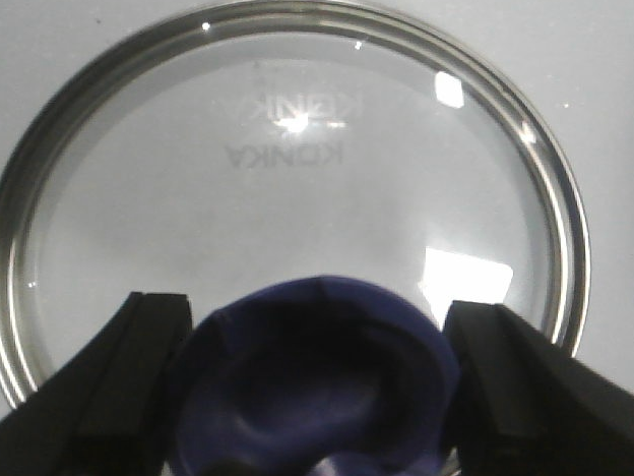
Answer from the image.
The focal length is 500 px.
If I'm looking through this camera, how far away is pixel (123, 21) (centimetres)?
It's roughly 13.6 cm from the lens.
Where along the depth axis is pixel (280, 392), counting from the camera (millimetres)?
Around 93 mm.
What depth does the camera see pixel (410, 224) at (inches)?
Roughly 6.2 in from the viewpoint.
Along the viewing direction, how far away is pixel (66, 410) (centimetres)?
Around 7.5 cm.
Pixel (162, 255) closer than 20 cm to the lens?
yes
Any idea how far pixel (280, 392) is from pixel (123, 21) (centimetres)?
Roughly 10.9 cm.
